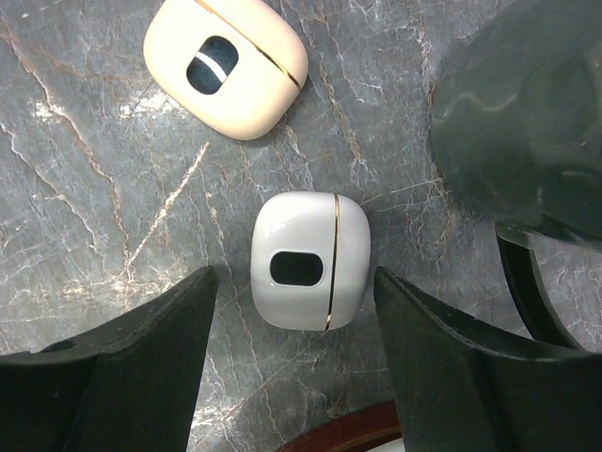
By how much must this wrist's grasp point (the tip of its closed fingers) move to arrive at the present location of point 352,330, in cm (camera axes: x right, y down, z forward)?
(2.5, 2.5, 1.3)

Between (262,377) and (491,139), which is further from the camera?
(262,377)

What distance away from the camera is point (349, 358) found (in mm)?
164

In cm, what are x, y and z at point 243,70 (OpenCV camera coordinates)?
(-1.8, -5.1, 12.0)

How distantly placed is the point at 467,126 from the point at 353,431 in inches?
4.81

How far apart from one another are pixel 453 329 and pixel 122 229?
0.416ft

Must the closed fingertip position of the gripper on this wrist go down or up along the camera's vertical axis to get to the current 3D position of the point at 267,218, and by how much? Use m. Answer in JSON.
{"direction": "up", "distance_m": 0.024}

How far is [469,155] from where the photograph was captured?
0.393 feet

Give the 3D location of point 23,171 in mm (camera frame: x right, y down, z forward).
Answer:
(-108, -21, 142)

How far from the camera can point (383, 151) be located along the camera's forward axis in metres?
0.151

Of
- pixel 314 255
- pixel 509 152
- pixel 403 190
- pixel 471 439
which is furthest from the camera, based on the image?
pixel 403 190

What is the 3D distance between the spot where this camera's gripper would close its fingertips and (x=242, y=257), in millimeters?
24

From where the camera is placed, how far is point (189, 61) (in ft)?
0.391

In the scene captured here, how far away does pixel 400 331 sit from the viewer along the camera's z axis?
11.2 centimetres

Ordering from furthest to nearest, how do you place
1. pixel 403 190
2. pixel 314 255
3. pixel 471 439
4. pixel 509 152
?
1. pixel 403 190
2. pixel 314 255
3. pixel 509 152
4. pixel 471 439

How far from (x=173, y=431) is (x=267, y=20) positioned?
12.8 cm

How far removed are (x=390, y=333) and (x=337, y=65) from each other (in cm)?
10.3

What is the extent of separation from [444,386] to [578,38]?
0.075 meters

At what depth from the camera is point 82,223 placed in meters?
0.147

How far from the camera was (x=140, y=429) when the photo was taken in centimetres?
7.9

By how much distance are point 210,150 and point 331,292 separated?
73mm

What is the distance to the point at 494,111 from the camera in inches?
3.99

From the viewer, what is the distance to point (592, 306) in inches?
6.64

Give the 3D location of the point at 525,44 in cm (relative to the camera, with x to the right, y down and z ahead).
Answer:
(5.5, -4.4, 8.9)

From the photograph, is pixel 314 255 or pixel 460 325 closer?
pixel 460 325

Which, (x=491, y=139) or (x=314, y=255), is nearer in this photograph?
(x=491, y=139)

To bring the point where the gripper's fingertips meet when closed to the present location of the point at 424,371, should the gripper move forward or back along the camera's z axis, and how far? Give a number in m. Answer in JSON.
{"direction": "back", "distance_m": 0.058}
